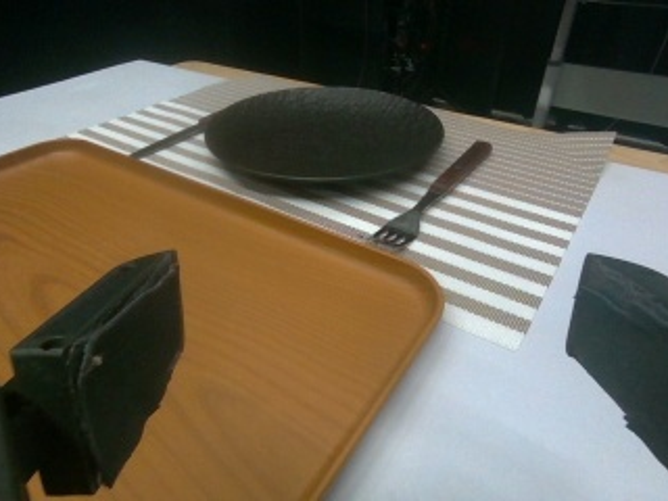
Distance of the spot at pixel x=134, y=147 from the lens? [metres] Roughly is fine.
0.42 metres

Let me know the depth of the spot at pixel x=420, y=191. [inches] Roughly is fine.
14 inches

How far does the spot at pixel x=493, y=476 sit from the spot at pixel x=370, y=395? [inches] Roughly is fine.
2 inches

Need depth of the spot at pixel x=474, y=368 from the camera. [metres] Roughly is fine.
0.22 metres

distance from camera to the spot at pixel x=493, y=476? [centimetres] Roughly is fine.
18 centimetres

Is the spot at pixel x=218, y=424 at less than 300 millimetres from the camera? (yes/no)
yes

